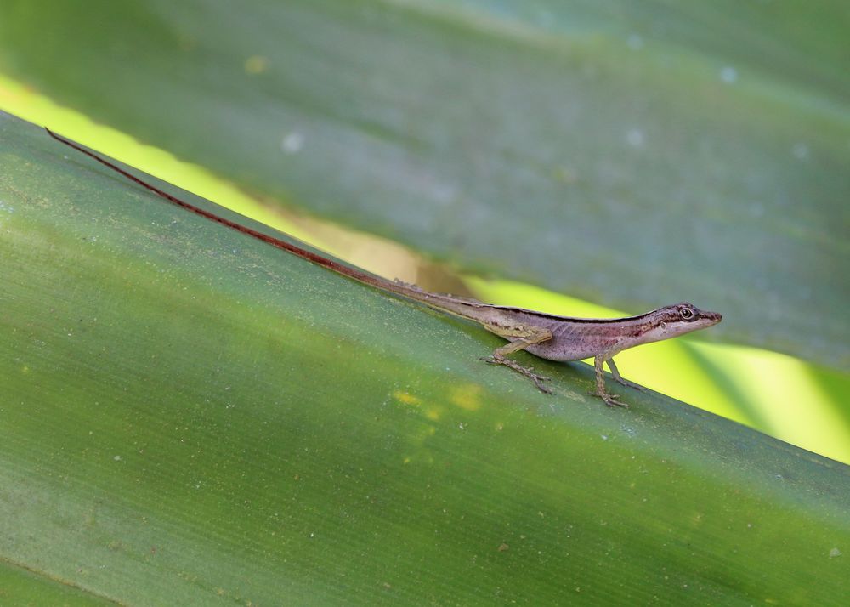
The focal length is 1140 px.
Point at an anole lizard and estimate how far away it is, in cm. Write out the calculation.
Location: (500, 318)
Endpoints: (46, 129), (714, 323)
Span in pixels = sqrt((714 - 46)**2 + (323 - 129)**2) = 696 px
Physical span ~ 12.8 cm
Depth = focal length * physical span / span in pixels = 1140 * 12.8 / 696 = 21.0 cm
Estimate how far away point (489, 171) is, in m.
0.234
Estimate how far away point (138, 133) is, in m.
0.211
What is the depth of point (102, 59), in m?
0.225
